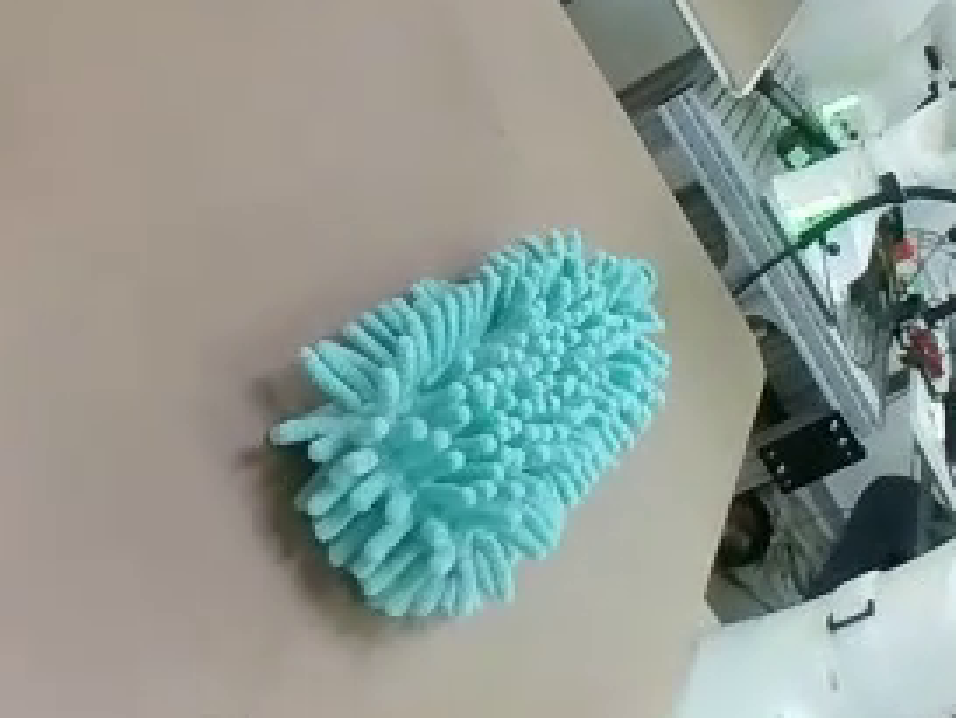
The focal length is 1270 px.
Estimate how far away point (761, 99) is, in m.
2.170
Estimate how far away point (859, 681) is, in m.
0.823
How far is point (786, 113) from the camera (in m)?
2.226
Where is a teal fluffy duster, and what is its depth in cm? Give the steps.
Pixel: (492, 394)
Edges: (416, 288), (558, 526)
Size in pixels = √((558 − 416)² + (526 − 288)²) = 277 px
Physical size ≈ 10.5 cm
Distance from the camera = focal length × physical size ÷ size in pixels = 1270 × 10.5 ÷ 277 = 48.1 cm
